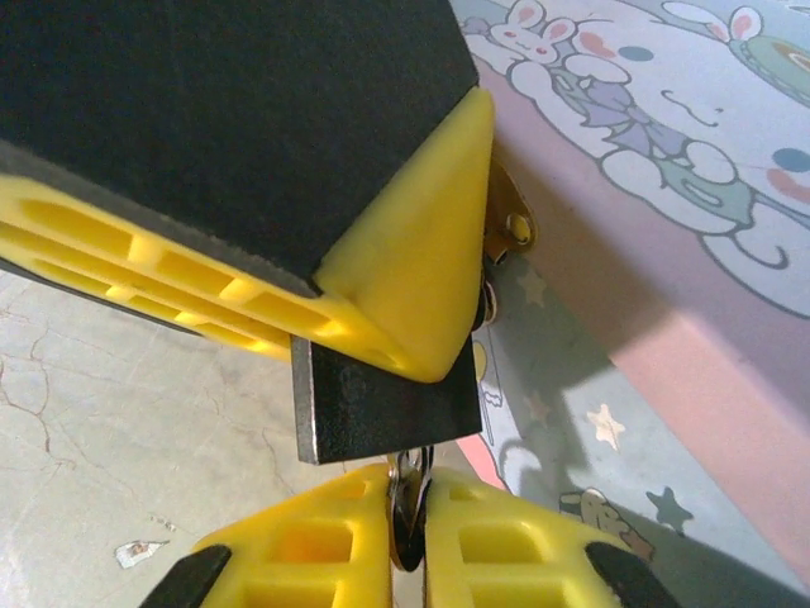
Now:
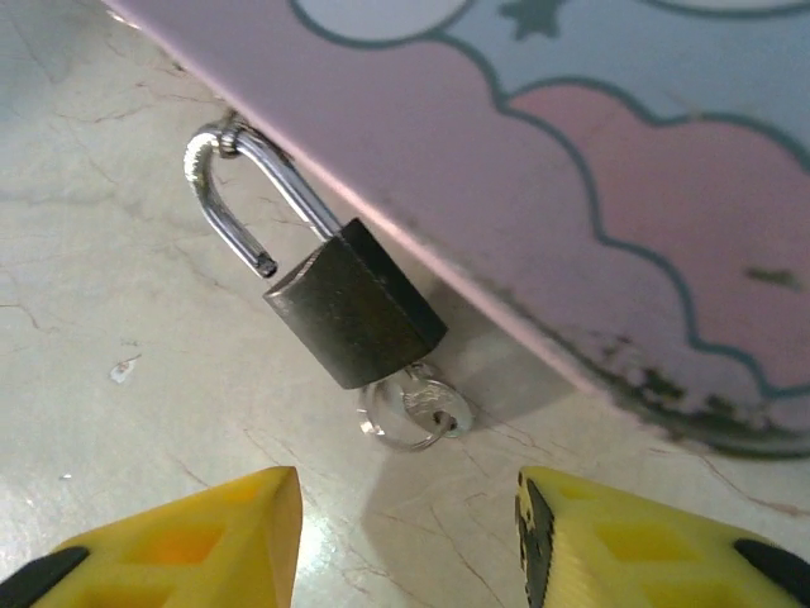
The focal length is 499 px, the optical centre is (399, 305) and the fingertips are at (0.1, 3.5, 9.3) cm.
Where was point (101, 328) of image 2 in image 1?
[132, 488]
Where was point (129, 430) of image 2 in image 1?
out of view
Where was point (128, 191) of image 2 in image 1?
[231, 356]
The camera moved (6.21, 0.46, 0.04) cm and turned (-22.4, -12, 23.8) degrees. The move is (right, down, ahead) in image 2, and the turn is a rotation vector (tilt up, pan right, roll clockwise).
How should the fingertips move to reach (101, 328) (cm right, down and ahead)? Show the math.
Match in image 1: (132, 488)
Lens distortion: small
With the camera's turn undone = (132, 488) rotated by (22.4, 12, -23.8) degrees = (312, 342)
Disparity in x = 312 − 101 = 211 px
Pixels from centre = 312 − 399 = -87 px
Depth = (focal length × move right − pixels from centre × move ahead) ÷ disparity = (499 × 6.21 − (-87) × 0.04) ÷ 211 = (3098.79 − (-3.48)) ÷ 211 = 3102.27 ÷ 211 = 14.7 cm
Right of the camera = (x − centre x) × depth ÷ focal length = (101 − 399) × 14.7 ÷ 499 = -8.8 cm
Down from the camera = (y − centre y) × depth ÷ focal length = (328 − 305) × 14.7 ÷ 499 = 0.7 cm
Offset = (right, down, depth) − fingertips = (-8.8, 0.7, 14.7) − (0.1, 3.5, 9.3) = (-8.9, -2.8, 5.4) cm
Between the fingers? no
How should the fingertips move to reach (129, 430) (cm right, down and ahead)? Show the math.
Match in image 1: out of view, so can't triangulate
Depth by eye ≈ 13.7 cm
Right of the camera = (x − centre x) × depth ÷ focal length = (129 − 399) × 13.7 ÷ 499 = -7.4 cm
Down from the camera = (y − centre y) × depth ÷ focal length = (430 − 305) × 13.7 ÷ 499 = 3.4 cm
Offset = (right, down, depth) − fingertips = (-7.4, 3.4, 13.7) − (0.1, 3.5, 9.3) = (-7.5, -0.1, 4.4) cm
Between the fingers? no
